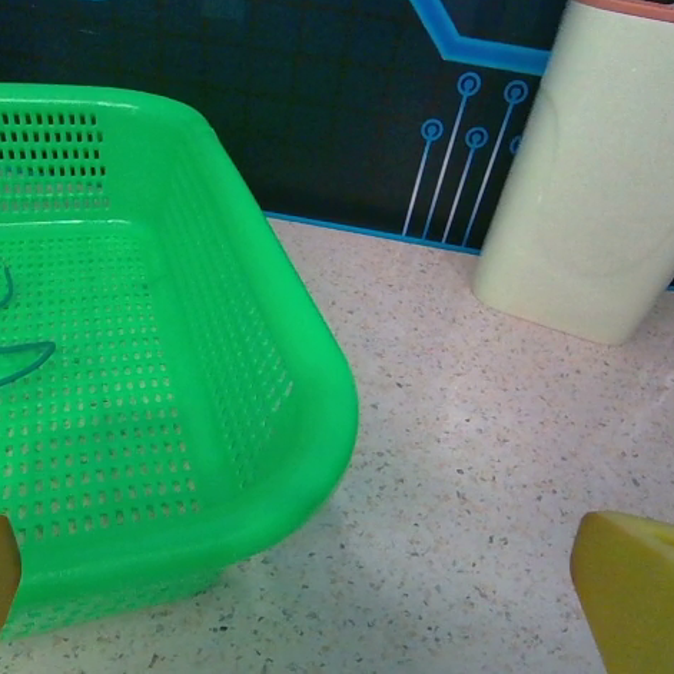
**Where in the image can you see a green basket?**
column 254, row 345

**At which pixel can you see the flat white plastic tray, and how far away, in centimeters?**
Not in view

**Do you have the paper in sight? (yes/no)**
No

